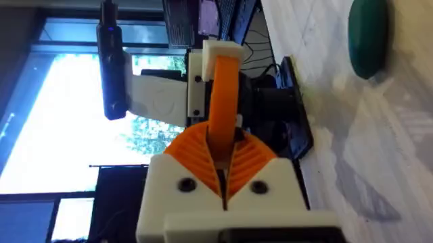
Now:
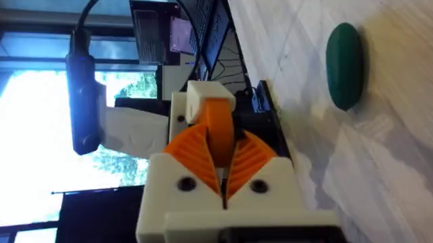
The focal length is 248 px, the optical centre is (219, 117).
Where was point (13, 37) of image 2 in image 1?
[54, 23]
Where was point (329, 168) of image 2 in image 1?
[347, 140]
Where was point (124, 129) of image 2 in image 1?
[147, 95]
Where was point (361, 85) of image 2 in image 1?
[384, 50]
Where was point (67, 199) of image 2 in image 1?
[102, 173]
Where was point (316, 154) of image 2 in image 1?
[335, 127]
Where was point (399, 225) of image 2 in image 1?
[414, 192]
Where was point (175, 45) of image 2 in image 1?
[204, 29]
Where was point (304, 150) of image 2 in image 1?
[325, 124]
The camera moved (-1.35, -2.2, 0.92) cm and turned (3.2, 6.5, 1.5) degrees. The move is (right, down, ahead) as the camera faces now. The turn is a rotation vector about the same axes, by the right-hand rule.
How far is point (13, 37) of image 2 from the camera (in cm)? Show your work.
Same point in image 1: (54, 23)
Lens distortion: small
Corrected for the turn = (54, 23) rotated by (-3.2, -6.5, -1.5) degrees = (11, 36)
Shift in x = 11 - 13 = -2 px, too small to triangulate
Depth ≈ 291.4 cm
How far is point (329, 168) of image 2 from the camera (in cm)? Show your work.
Same point in image 1: (347, 140)
Lens distortion: small
Corrected for the turn = (347, 140) rotated by (-3.2, -6.5, -1.5) degrees = (315, 150)
Shift in y = 150 - 168 = -18 px
Pixels from centre = 150 - 117 = 33 px
Depth = (focal length × move down - pixels from centre × move ahead) / shift = (248 × (-2.2) - 33 × 0.92) / (-18) = (-545.6 - 30.36) / (-18) = -575.96 / (-18) = 32.0 cm
